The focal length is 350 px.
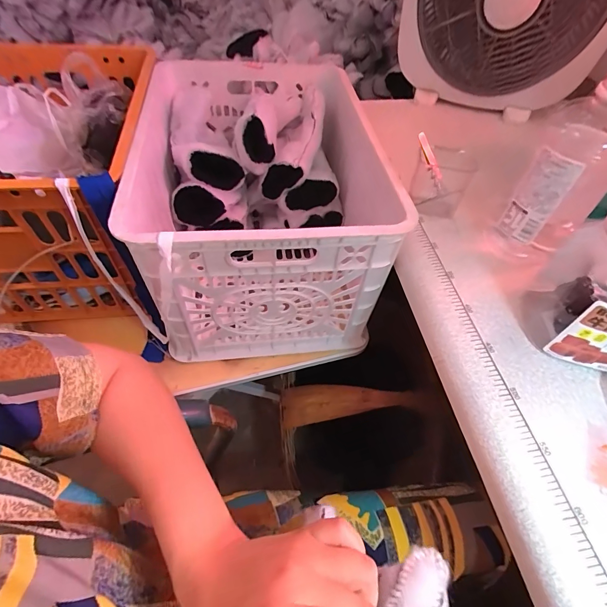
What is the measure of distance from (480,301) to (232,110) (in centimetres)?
62.3

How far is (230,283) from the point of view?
0.444 meters

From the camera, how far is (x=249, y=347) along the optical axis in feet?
1.904

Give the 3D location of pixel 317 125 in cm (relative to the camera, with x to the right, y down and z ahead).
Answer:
(2.4, -30.6, 60.2)

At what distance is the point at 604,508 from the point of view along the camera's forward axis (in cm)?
27.7

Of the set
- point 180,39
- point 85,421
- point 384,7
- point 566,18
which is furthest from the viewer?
point 180,39

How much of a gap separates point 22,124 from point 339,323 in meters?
0.623

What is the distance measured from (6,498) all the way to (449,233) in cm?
50.5

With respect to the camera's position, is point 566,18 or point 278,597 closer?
point 278,597

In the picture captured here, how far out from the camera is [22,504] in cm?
22.2

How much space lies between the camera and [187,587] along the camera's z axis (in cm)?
22.2

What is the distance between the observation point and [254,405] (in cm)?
114.0

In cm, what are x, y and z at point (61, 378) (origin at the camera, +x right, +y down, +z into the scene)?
(-18.1, 5.6, 26.3)

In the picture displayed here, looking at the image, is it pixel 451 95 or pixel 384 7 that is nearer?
pixel 451 95

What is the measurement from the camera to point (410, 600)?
0.209 m

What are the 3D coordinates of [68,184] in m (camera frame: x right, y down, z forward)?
(-0.267, -0.135, 0.399)

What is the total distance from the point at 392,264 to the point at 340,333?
7.03 inches

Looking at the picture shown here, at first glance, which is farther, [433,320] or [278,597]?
[433,320]

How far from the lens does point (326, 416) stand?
2.194 ft

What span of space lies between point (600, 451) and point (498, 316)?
0.146 m

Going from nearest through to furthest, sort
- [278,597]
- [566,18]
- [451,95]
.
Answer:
[278,597]
[566,18]
[451,95]

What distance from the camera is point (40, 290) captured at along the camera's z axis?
550 millimetres

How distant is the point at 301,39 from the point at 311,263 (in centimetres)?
57.5
